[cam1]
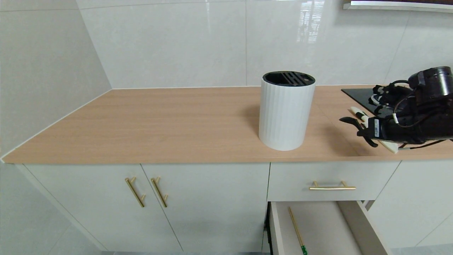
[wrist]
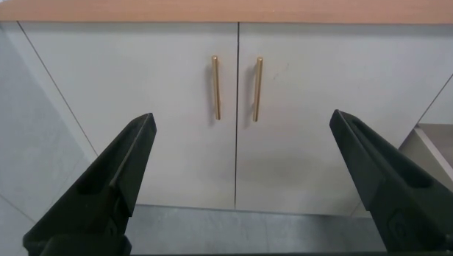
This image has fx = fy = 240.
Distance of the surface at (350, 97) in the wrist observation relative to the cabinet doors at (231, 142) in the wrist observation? approximately 10.7 inches
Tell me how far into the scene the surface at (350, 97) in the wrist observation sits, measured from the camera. approximately 18.5 inches
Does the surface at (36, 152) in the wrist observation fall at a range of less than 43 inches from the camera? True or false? true
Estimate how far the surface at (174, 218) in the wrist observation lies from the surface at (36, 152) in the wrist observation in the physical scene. approximately 21.0 inches
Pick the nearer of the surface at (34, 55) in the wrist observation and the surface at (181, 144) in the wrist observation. the surface at (34, 55) in the wrist observation
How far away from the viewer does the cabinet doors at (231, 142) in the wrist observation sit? approximately 22.5 inches
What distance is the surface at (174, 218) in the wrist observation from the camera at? approximately 35.3 inches
